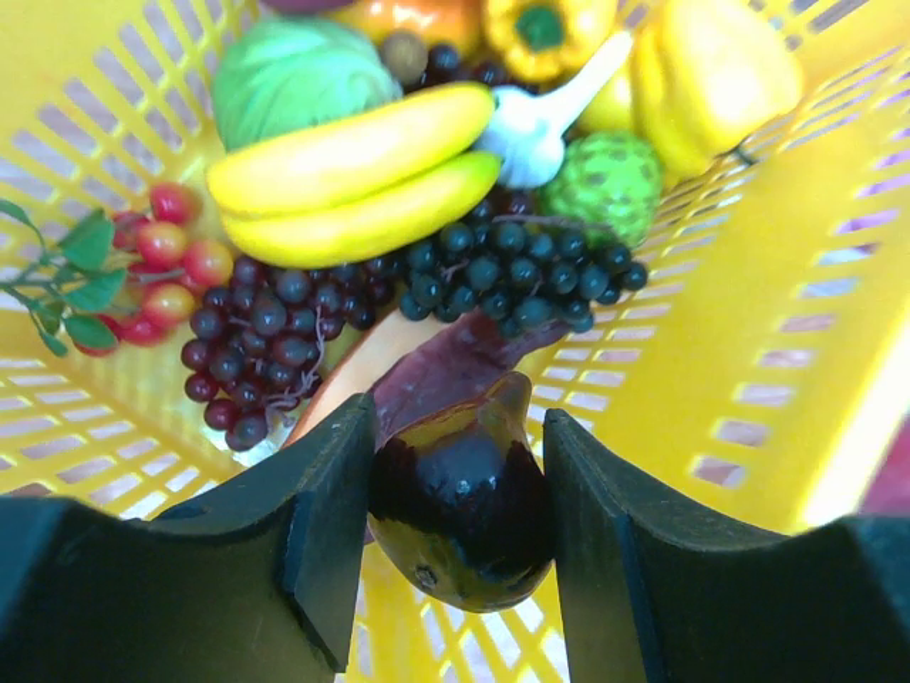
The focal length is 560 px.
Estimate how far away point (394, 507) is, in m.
0.13
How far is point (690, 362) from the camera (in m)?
0.23
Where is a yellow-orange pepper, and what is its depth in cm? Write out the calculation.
Location: (545, 39)
Endpoints: (486, 41), (603, 41)
Size in the image = 603 - 486 = 117 px
Real size ~ 6.6 cm
Distance = focal length * real size / size in the image = 560 * 6.6 / 117 = 31.6 cm
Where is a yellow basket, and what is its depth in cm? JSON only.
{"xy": [747, 377], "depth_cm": 19.8}
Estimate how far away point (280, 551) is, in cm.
7.0
